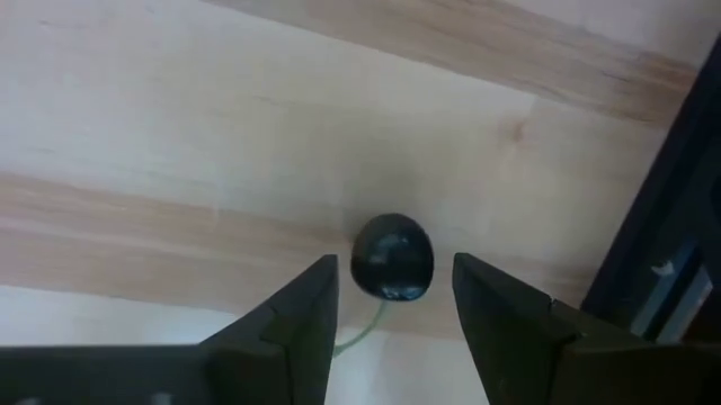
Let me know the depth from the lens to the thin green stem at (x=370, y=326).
Approximately 13.0 centimetres.
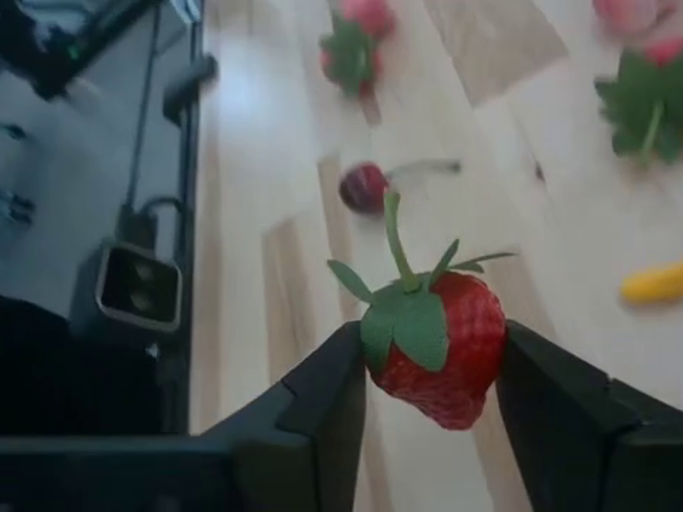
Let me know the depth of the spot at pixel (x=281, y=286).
Approximately 23.7 centimetres.
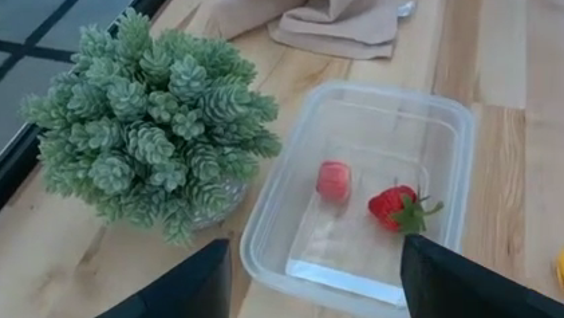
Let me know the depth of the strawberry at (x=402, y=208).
Approximately 29.6 centimetres.
